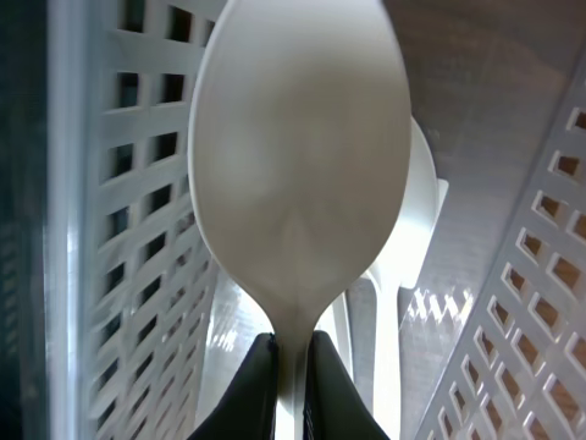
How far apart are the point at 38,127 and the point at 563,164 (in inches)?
7.52

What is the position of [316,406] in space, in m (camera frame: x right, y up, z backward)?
(0.004, -0.034, -0.072)

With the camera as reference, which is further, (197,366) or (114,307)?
(197,366)

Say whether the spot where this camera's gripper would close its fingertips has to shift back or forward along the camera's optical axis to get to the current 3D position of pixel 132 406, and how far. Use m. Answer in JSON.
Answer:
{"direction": "forward", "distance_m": 0.023}

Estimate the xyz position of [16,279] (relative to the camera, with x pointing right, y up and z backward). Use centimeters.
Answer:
(-13.0, -2.8, -18.4)

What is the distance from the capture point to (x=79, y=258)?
0.248 feet

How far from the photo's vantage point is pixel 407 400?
0.18 m

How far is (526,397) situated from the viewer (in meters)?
0.12

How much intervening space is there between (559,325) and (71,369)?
0.12 metres

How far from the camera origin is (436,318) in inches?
6.33

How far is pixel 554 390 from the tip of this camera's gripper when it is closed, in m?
0.07

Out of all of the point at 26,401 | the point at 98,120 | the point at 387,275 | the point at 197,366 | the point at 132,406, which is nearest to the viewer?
the point at 98,120

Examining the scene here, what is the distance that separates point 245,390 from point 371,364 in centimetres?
11.4

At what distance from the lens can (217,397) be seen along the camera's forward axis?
7.60 inches

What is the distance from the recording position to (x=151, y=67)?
80 mm

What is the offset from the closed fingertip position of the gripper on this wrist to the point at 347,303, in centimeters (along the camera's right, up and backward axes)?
(2.3, 0.0, -6.8)

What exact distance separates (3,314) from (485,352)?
218 mm

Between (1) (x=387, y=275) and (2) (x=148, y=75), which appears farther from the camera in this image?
(1) (x=387, y=275)

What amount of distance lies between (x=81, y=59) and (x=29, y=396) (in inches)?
8.50

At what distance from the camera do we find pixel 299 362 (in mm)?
93

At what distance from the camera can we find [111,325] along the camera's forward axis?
0.306 feet

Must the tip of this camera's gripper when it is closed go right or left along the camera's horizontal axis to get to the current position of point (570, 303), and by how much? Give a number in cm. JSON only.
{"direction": "right", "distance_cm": 7.6}

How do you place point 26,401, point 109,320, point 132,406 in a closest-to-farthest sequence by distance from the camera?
point 109,320 → point 132,406 → point 26,401

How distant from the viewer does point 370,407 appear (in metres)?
0.18

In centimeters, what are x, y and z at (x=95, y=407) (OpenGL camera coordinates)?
(-4.8, -4.6, -9.6)

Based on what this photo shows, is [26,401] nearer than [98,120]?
No
